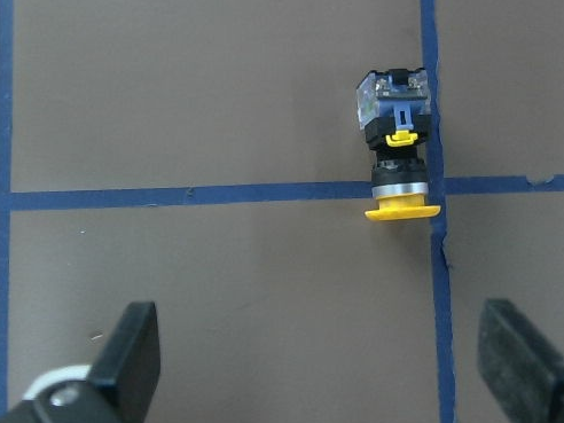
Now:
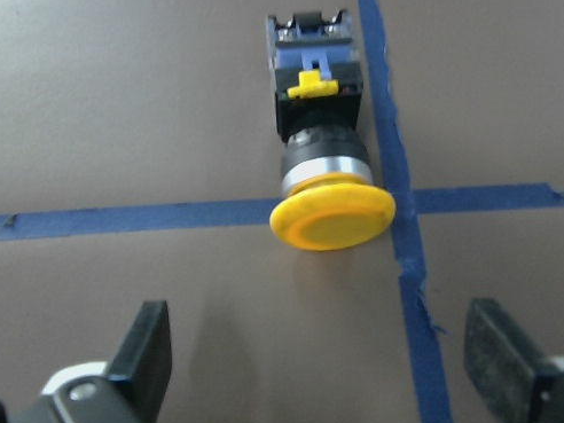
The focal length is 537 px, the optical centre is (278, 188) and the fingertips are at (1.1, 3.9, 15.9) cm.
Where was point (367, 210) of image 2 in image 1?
[425, 215]
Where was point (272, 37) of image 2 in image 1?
[371, 83]
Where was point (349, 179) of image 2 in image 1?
[417, 195]
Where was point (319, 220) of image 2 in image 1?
[397, 220]
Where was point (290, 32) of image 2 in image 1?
[384, 80]
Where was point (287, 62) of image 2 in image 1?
[383, 111]
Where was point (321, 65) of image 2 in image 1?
[406, 116]
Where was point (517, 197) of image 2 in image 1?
[507, 185]
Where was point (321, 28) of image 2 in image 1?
[406, 79]
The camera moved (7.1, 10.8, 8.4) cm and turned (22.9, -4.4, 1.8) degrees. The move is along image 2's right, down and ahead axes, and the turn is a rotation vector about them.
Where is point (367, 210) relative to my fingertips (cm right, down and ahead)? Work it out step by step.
Same point in image 1: (425, 215)
Lens distortion: small
With the camera's turn undone = (425, 215) rotated by (-22.9, 4.4, -1.8) degrees = (494, 445)
Shift in y = 445 - 210 = 235 px
Pixels from centre = 445 - 188 = 257 px
Depth = (focal length * move down - pixels from centre * move ahead) / shift = (537 * 10.8 - 257 * 8.4) / 235 = (5799.6 - 2158.8) / 235 = 3640.8 / 235 = 15.5 cm
Right of the camera = (x - centre x) * depth / focal length = (367 - 278) * 15.5 / 537 = 2.6 cm
Down from the camera = (y - centre y) * depth / focal length = (210 - 188) * 15.5 / 537 = 0.6 cm
From the fingertips = (right, down, depth) - fingertips = (2.6, 0.6, 15.5) - (1.1, 3.9, 15.9) = (1.5, -3.3, -0.4) cm
Between the fingers? no
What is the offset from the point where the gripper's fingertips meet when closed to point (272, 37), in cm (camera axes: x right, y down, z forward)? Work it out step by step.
Same point in image 1: (371, 83)
Lens distortion: small
With the camera's turn undone = (371, 83) rotated by (-22.9, 4.4, -1.8) degrees = (415, 297)
Shift in y = 297 - 37 = 260 px
Pixels from centre = 297 - 188 = 109 px
Depth = (focal length * move down - pixels from centre * move ahead) / shift = (537 * 10.8 - 109 * 8.4) / 260 = (5799.6 - 915.6) / 260 = 4884 / 260 = 18.8 cm
Right of the camera = (x - centre x) * depth / focal length = (272 - 278) * 18.8 / 537 = -0.2 cm
Down from the camera = (y - centre y) * depth / focal length = (37 - 188) * 18.8 / 537 = -5.3 cm
From the fingertips = (right, down, depth) - fingertips = (-0.2, -5.3, 18.8) - (1.1, 3.9, 15.9) = (-1.3, -9.2, 2.9) cm
Between the fingers? no
